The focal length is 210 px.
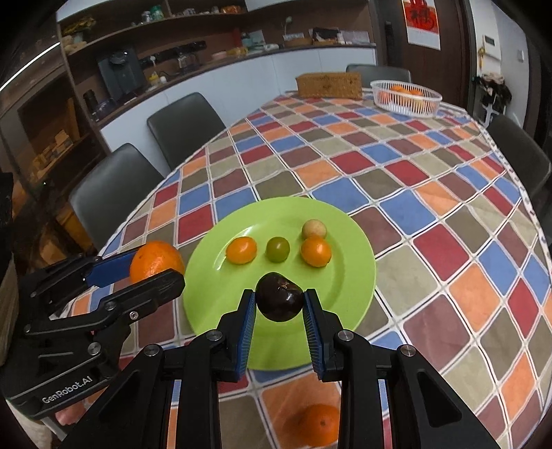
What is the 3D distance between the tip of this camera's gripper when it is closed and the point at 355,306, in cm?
9.2

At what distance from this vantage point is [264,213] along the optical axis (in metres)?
0.291

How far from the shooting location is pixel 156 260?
11.6 cm

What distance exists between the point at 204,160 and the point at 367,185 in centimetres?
40.2

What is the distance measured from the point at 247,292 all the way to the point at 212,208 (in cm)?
26.7

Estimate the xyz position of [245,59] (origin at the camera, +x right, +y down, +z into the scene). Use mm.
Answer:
(-250, -1324, 1153)

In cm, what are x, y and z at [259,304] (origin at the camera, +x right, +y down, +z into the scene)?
(-1.1, 3.9, 12.1)

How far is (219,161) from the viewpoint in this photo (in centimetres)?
47.1

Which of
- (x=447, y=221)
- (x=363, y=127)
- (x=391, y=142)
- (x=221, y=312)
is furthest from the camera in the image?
(x=363, y=127)

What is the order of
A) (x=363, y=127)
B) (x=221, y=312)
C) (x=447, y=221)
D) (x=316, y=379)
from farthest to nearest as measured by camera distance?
(x=363, y=127) → (x=447, y=221) → (x=221, y=312) → (x=316, y=379)

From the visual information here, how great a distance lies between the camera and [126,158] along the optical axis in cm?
64.3

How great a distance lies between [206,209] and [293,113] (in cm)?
46.7

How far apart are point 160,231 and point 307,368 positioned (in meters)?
0.327

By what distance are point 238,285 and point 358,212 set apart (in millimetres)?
185

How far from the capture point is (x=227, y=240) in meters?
0.277

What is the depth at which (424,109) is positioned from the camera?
0.469 m

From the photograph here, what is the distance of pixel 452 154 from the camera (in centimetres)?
33.5

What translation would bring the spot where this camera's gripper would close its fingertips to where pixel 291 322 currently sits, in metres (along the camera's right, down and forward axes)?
(0.010, 0.047, 0.070)

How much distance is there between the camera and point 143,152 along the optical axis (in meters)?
0.800

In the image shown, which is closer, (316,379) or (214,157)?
(316,379)

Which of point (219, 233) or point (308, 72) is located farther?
point (308, 72)

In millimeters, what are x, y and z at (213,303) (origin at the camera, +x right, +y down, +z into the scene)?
(-74, 73, 224)

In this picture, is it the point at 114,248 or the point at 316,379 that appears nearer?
the point at 316,379

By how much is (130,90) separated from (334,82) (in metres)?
1.174

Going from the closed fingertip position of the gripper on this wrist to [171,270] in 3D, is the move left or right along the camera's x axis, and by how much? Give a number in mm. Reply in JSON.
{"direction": "left", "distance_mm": 65}

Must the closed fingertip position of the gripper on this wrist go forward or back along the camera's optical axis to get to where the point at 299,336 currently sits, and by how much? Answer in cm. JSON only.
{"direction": "forward", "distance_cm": 5.2}

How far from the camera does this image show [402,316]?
0.180 meters
